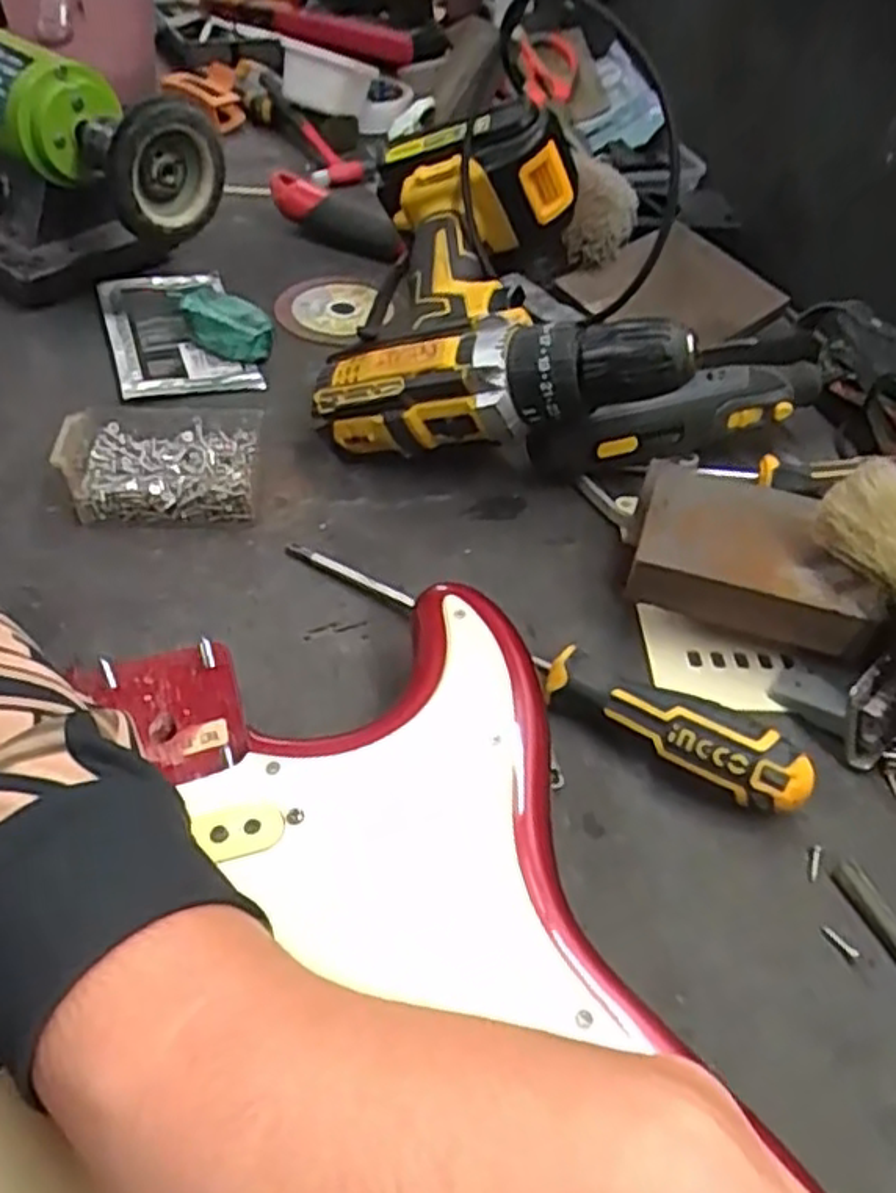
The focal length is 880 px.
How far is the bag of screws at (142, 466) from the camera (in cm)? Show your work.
Opposite edges: (49, 461), (258, 460)
True span parallel to the image plane ≈ 10.7 cm
Span in pixels = √((258 - 49)² + (461 - 460)²) = 209 px
Depth = focal length × true span / span in pixels = 880 × 10.7 / 209 = 45.1 cm
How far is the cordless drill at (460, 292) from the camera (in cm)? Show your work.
Opposite edges: (497, 105), (413, 455)
True span parallel to the image plane ≈ 19.9 cm
Span in pixels = √((497 - 413)² + (455 - 105)²) = 360 px
Depth = focal length × true span / span in pixels = 880 × 19.9 / 360 = 48.6 cm
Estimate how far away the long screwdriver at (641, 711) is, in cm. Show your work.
Opposite edges: (304, 547), (789, 812)
True span parallel to the image plane ≈ 23.6 cm
Span in pixels = √((789 - 304)² + (812 - 547)²) = 553 px
Depth = focal length × true span / span in pixels = 880 × 23.6 / 553 = 37.6 cm
